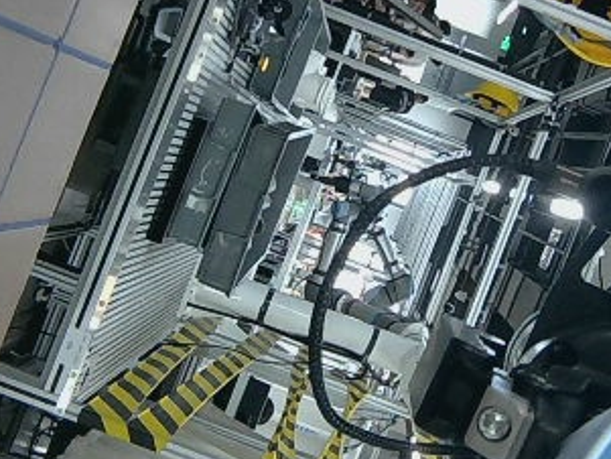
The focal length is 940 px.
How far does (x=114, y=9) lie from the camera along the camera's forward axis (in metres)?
1.292

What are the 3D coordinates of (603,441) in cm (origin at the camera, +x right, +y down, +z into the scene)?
(7.7, 5.5, 23.9)

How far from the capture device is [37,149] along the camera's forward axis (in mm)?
1233

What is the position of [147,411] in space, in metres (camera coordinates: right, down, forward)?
(-0.338, 0.390, 2.098)

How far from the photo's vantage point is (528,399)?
269mm

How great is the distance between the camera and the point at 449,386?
10.37 inches

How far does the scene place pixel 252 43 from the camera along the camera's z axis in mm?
2261

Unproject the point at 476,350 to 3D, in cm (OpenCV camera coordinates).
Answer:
(4.9, 3.4, 26.7)

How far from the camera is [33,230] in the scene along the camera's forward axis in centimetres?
134.8

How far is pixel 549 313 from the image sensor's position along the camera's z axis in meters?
0.344

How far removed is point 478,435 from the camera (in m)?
0.254

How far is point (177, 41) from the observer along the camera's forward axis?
190.4 centimetres
